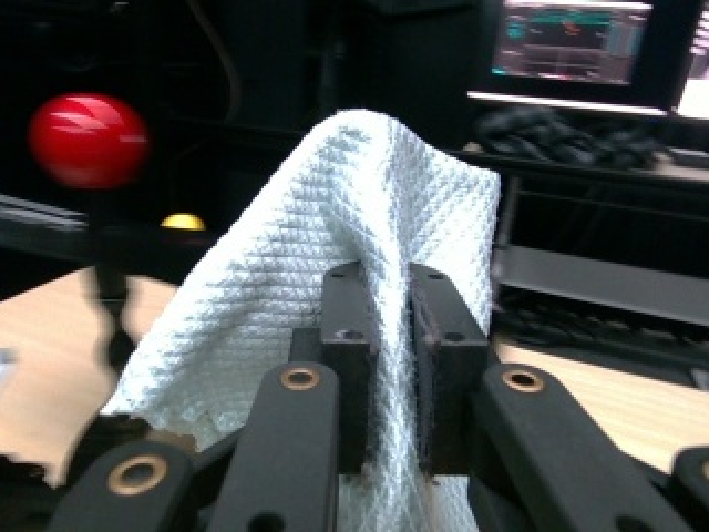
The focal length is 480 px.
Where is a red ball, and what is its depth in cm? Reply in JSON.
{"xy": [87, 138], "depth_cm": 14.2}
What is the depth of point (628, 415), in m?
0.433
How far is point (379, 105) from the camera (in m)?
1.722
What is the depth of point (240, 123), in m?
1.339
